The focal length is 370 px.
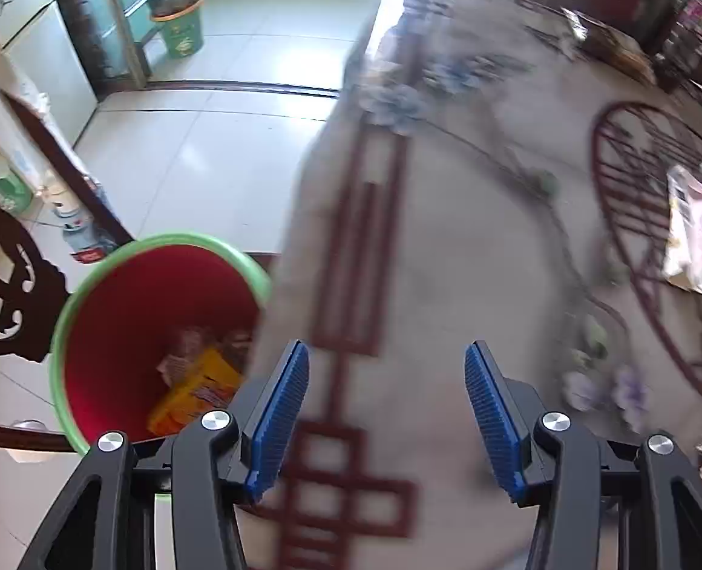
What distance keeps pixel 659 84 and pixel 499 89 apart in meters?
0.370

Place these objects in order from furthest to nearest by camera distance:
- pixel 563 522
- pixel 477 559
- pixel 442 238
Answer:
pixel 442 238 → pixel 477 559 → pixel 563 522

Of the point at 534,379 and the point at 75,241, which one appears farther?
the point at 75,241

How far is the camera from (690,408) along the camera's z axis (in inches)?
7.93

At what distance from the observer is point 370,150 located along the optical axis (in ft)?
0.895

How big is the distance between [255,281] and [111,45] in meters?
1.622

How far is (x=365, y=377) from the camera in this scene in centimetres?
21.1

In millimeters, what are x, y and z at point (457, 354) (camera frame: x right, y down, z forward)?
(64, 43, 218)

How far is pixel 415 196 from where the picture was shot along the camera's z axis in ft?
0.849

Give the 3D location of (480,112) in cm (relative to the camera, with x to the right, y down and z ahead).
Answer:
(11.7, -15.8, 30.0)

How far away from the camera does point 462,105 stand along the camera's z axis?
301 mm

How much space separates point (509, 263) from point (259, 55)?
1.627 meters

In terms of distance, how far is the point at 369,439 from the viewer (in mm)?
198

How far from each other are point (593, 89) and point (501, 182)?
24.8 centimetres

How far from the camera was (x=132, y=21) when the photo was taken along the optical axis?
1.211 meters

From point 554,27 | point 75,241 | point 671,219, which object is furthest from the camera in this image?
point 75,241

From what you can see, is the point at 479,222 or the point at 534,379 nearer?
the point at 534,379

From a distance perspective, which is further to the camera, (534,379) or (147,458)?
(534,379)

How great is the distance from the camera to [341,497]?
185 millimetres

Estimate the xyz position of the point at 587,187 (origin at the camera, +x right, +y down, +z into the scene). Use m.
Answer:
(0.210, -0.085, 0.276)

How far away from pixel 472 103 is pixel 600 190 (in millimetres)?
146

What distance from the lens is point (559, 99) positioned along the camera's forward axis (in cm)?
32.3

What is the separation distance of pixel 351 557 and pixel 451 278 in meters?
0.186
